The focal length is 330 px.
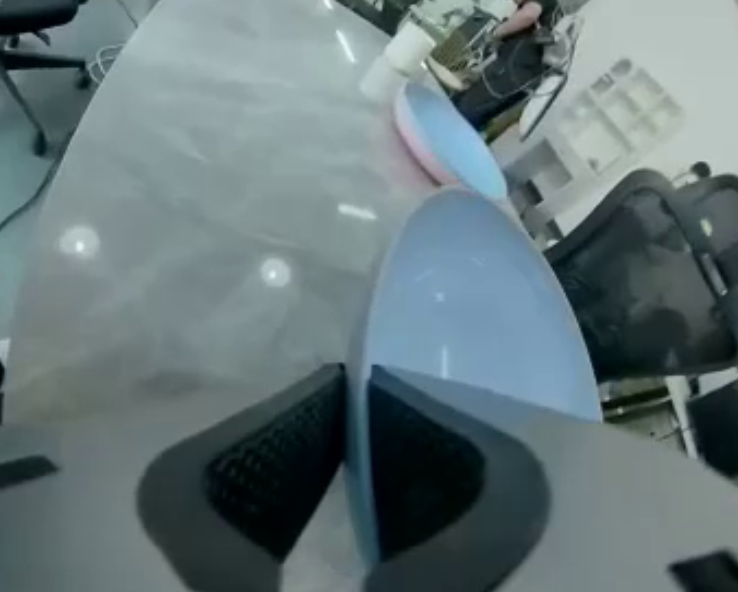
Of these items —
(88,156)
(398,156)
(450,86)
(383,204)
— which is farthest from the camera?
(450,86)

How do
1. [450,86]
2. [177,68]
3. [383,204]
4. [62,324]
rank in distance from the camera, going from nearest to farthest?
[62,324], [177,68], [383,204], [450,86]

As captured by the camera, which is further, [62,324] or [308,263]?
[308,263]

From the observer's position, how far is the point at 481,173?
0.528 m

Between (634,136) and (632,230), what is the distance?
324.5 centimetres

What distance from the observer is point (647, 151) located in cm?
252.1

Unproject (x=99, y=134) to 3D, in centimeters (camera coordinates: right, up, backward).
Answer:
(-19.1, 10.2, -16.9)

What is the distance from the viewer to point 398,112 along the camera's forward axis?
43.3 centimetres

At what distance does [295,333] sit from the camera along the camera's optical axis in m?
0.224

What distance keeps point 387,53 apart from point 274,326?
673 mm

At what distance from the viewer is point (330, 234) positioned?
279mm

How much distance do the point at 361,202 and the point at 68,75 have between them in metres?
1.341

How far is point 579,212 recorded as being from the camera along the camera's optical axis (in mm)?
3167

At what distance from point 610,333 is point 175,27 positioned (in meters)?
1.010

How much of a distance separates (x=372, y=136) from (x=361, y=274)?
0.732ft

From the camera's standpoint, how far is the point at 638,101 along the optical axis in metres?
2.449

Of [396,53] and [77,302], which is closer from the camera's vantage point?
[77,302]

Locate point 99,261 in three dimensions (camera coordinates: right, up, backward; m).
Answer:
(-0.152, 0.011, -0.154)

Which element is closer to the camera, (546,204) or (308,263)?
(308,263)

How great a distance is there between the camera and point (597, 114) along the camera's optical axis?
2.810 metres

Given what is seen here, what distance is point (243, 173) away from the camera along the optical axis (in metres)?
0.242

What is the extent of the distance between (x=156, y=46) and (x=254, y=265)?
0.250 metres

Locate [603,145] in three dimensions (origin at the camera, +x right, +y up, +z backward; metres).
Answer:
(2.557, 1.451, -2.840)
